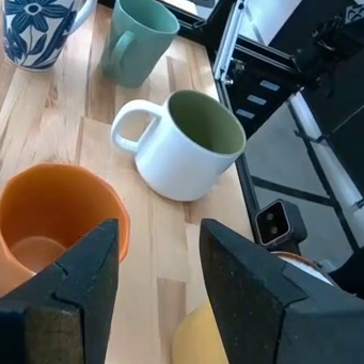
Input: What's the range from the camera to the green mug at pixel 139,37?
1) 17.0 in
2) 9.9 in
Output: 1) 17.0 in
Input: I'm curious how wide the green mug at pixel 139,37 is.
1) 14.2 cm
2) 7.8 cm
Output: 2) 7.8 cm
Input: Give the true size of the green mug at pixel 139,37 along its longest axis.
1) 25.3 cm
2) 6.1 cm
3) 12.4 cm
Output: 3) 12.4 cm
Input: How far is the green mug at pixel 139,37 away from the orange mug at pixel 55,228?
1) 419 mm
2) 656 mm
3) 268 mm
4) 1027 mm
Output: 3) 268 mm
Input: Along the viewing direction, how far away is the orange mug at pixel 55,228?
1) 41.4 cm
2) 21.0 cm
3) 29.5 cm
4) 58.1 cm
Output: 3) 29.5 cm
